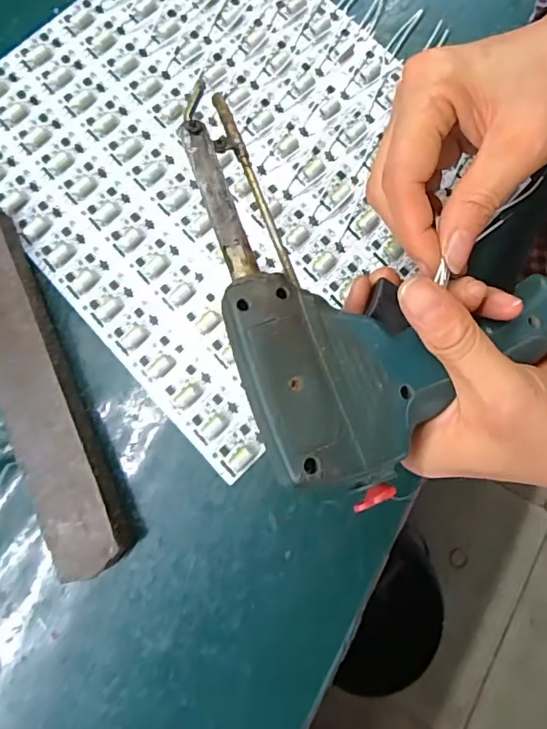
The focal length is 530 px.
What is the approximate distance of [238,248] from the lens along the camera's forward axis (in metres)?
0.220

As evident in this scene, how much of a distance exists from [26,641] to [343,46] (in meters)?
0.369

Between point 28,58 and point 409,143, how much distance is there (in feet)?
0.897

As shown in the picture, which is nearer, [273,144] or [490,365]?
[490,365]

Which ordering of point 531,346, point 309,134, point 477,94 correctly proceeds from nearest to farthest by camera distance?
1. point 477,94
2. point 531,346
3. point 309,134

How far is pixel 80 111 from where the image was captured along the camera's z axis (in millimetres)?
324

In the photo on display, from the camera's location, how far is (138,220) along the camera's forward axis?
317 millimetres

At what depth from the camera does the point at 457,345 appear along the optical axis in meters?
0.196

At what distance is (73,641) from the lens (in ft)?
1.067

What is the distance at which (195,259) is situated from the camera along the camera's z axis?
0.312 meters

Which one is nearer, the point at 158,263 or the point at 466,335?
the point at 466,335

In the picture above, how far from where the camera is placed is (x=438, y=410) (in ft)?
0.706

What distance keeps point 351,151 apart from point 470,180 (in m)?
0.117

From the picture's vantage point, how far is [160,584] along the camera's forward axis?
31.8 centimetres

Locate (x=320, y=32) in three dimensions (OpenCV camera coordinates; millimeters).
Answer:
(29, -211, 297)

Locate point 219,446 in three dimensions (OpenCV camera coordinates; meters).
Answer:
(-0.025, 0.038, 0.310)

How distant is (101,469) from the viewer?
313 mm

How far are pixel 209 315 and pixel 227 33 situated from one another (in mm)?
181

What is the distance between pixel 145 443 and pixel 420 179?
207 mm

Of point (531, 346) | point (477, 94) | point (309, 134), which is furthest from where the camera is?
point (309, 134)

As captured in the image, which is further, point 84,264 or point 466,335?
point 84,264

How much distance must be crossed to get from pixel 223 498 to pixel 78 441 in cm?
8.0

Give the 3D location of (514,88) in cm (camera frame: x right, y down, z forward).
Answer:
(9.5, -10.8, 17.7)
